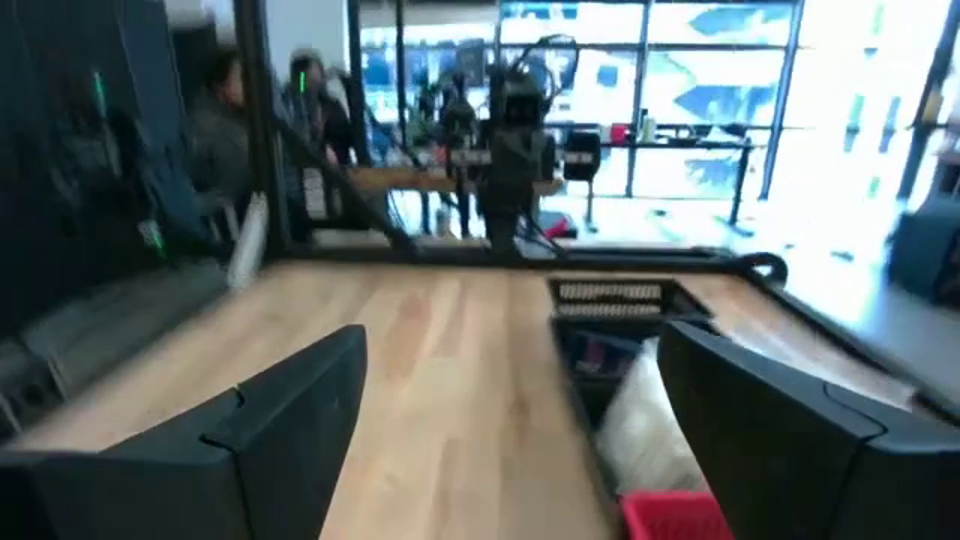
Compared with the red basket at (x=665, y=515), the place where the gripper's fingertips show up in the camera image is higher.
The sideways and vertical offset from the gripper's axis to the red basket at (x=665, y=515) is 86 mm right and 150 mm down.
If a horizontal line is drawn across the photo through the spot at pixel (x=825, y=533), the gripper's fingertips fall above it.
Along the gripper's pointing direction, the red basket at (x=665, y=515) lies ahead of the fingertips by 93 mm.
